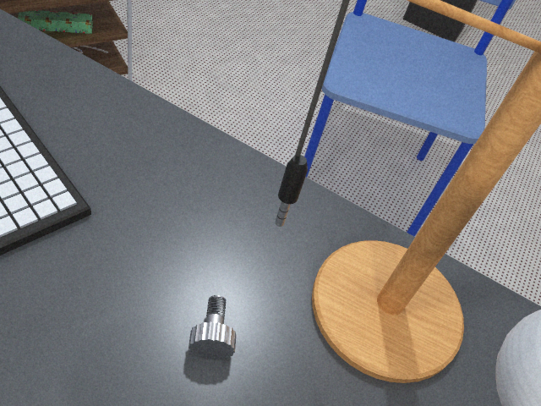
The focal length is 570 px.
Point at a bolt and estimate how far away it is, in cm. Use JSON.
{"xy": [213, 333], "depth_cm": 45.9}
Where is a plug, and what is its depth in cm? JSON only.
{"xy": [291, 186], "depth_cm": 35.3}
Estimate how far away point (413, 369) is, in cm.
49.8
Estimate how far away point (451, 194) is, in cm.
40.9
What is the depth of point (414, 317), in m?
0.532
